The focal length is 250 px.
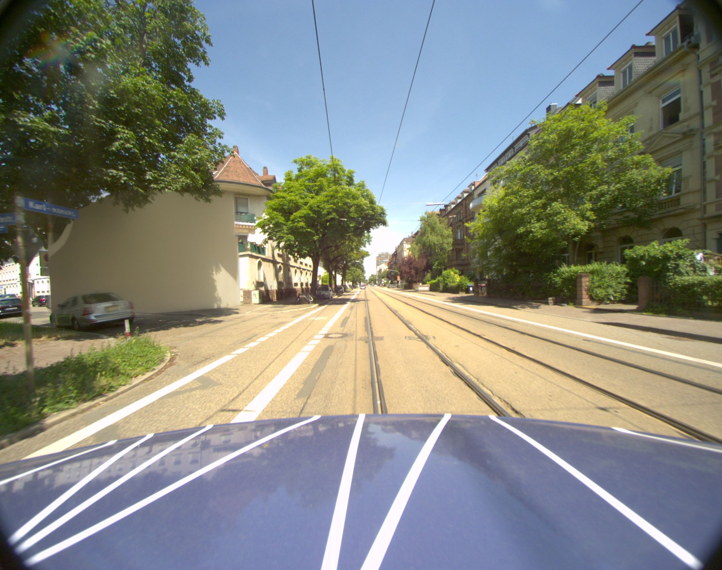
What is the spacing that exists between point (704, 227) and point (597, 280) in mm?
5898

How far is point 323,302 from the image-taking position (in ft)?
77.6

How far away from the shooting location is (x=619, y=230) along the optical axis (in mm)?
16981

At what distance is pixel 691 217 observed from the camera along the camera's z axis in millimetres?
13211

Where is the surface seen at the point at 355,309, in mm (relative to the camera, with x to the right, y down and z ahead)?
(-471, 1448, 16610)

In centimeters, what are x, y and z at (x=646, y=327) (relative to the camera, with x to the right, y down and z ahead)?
(866, 120, 774)

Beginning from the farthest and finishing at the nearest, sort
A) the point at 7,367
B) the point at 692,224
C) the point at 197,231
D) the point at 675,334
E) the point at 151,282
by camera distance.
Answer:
the point at 151,282, the point at 197,231, the point at 692,224, the point at 675,334, the point at 7,367

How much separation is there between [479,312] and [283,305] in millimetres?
14268

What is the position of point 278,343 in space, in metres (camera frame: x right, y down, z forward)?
(-2.53, 1.69, 7.66)

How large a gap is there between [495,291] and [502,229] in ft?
21.7

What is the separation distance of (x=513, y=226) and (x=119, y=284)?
40.9 m

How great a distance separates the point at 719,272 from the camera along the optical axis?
934cm

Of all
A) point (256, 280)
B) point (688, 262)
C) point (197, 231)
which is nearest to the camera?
point (688, 262)

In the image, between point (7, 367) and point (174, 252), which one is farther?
point (174, 252)

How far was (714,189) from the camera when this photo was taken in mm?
12262

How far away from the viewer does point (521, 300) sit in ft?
55.3

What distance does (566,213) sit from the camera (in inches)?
501

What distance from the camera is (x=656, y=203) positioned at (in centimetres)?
1475

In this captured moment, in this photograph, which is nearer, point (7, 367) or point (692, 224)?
point (7, 367)

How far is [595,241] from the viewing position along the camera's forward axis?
720 inches

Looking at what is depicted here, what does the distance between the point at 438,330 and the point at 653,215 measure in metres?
16.8

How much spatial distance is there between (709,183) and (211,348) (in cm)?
2303

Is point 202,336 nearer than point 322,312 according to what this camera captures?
Yes
